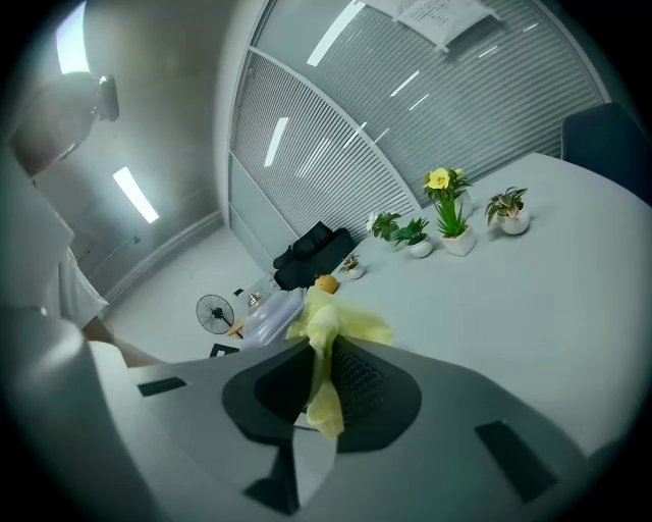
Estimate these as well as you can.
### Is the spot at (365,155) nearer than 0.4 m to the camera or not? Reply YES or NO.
NO

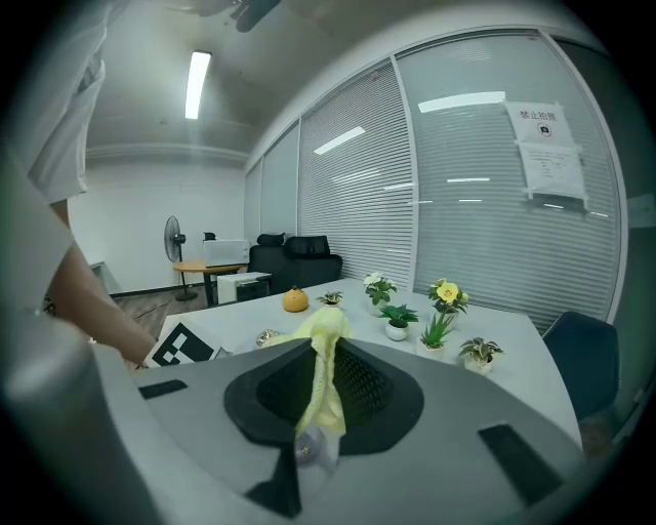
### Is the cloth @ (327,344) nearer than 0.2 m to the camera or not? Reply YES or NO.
YES

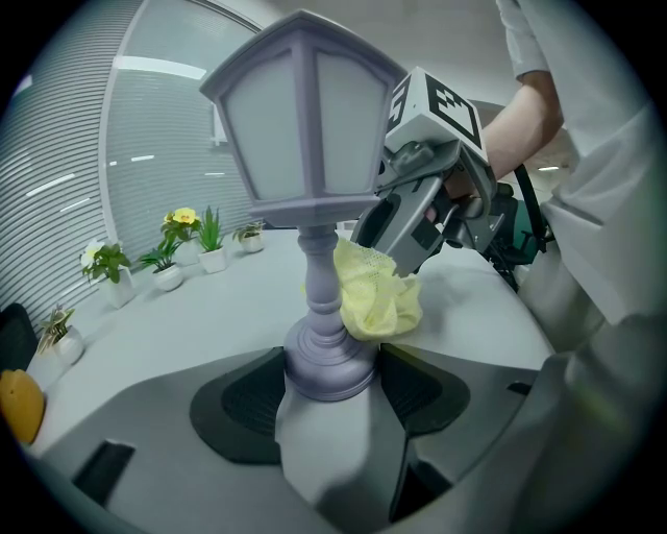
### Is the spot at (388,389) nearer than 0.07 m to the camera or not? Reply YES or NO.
NO

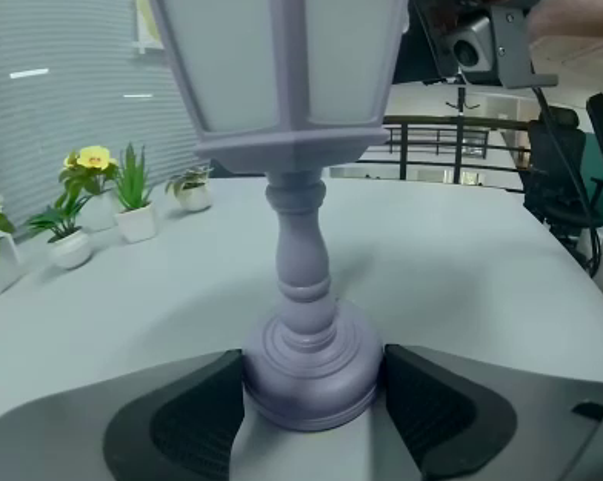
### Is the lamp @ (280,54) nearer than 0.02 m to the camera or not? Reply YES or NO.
NO

